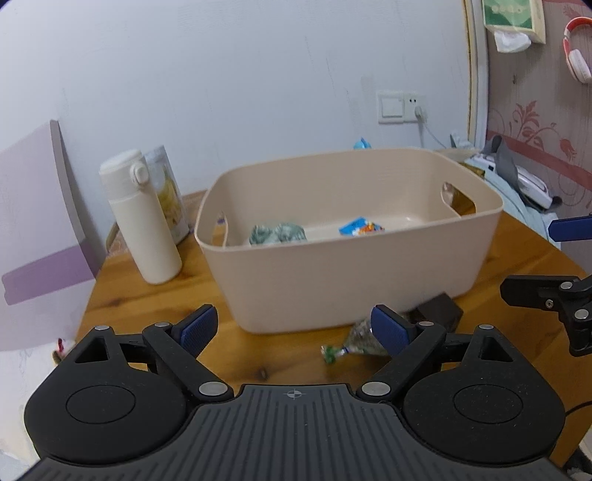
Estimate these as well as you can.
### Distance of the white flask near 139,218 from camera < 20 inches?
yes

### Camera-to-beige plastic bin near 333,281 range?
8.3 inches

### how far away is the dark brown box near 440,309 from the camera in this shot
8.8 inches

